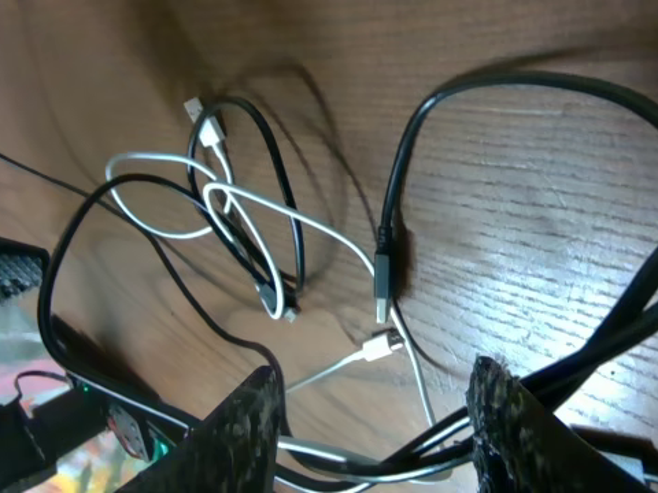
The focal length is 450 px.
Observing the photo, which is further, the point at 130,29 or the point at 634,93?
the point at 130,29

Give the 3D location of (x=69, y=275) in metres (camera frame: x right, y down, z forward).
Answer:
(-0.306, 0.035, 0.550)

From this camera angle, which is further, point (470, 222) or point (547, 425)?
point (470, 222)

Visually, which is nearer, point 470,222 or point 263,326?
point 470,222

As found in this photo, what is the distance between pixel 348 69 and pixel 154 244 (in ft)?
0.792

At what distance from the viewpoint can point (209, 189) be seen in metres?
0.253

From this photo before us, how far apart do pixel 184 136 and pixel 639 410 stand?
0.881 feet

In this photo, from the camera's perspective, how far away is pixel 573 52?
0.410ft

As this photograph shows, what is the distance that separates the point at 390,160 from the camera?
0.183m

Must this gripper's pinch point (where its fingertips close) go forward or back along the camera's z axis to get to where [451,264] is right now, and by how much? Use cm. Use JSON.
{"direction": "forward", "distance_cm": 8.5}

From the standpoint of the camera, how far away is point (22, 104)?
17.80 inches

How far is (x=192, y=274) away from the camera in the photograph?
336 millimetres

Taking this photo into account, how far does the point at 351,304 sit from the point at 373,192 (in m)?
0.065

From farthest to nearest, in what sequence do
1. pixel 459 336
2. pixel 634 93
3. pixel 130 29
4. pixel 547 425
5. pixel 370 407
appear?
pixel 130 29 > pixel 370 407 > pixel 459 336 > pixel 634 93 > pixel 547 425

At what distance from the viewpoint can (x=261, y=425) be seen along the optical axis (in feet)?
0.268

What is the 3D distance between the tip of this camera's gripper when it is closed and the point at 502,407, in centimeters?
3.0

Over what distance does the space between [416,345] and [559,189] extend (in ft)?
0.331

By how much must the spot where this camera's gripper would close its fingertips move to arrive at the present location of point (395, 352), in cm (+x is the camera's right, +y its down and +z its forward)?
(2.6, 1.8, 12.5)

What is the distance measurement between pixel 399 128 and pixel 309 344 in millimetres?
145

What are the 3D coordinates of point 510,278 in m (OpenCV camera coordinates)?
(0.069, 0.012, 0.164)

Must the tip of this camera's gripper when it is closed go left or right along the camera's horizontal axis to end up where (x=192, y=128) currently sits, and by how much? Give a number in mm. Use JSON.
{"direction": "left", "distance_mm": 84}

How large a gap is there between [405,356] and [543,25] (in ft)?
0.499

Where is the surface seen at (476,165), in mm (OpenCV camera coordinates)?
(54, -30, 157)

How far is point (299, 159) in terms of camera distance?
21.8 centimetres

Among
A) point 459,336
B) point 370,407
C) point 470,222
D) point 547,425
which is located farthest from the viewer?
point 370,407

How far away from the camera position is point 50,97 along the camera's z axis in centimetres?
39.9

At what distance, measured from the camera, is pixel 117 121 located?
1.088ft
